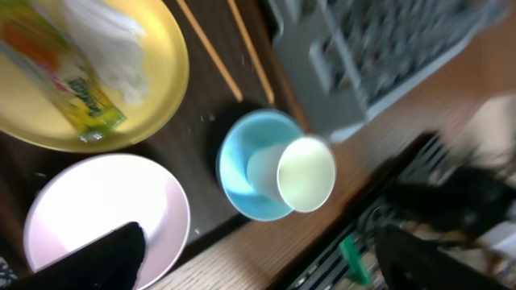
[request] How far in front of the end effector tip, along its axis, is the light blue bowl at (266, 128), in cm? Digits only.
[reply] 22.9
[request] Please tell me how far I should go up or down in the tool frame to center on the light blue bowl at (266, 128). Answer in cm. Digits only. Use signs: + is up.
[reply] -5.1
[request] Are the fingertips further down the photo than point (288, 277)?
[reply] no
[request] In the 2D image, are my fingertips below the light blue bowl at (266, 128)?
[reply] yes
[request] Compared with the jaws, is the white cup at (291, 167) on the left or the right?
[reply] right
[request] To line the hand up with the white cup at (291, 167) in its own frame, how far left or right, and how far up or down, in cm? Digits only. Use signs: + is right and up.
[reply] (3.8, -9.1)
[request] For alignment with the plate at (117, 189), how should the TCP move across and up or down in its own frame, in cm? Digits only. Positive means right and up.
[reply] (-13.8, -7.8)
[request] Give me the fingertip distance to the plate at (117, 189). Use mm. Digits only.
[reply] 209
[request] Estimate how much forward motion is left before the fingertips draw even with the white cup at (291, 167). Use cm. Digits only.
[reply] 20.1
